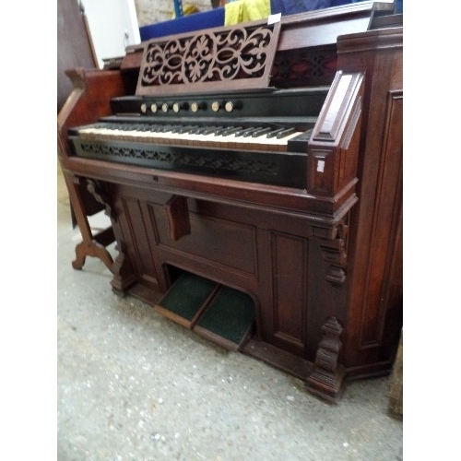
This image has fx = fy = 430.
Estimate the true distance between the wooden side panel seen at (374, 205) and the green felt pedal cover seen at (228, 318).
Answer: Approx. 0.76 m.
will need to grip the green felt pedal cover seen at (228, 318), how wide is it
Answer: Approx. 0.19 m.
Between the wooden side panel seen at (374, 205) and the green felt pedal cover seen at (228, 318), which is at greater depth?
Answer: The green felt pedal cover.
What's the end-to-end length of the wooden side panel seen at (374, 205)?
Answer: Approx. 1.02 m.
